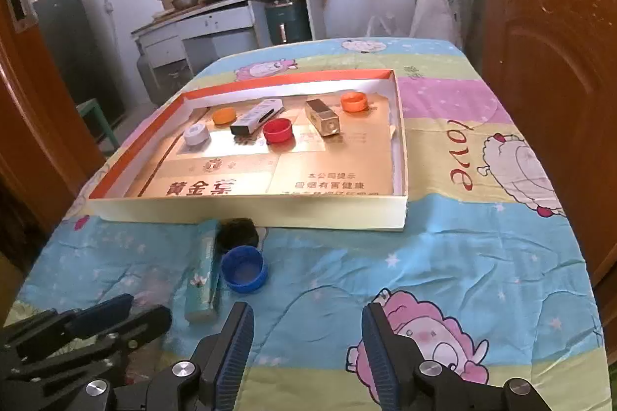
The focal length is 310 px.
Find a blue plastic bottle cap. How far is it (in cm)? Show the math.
Position in the image: (242, 268)
Edge pixels: (224, 279), (263, 259)
Apparent span = sqrt((263 - 224)^2 + (279 - 259)^2) = 44 px
Real span ≈ 3.0 cm
Depth = focal length * real span / apparent span = 310 * 3.0 / 44 = 21.1 cm
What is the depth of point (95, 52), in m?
1.862
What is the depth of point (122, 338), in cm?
13.8
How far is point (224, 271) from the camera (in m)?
0.194
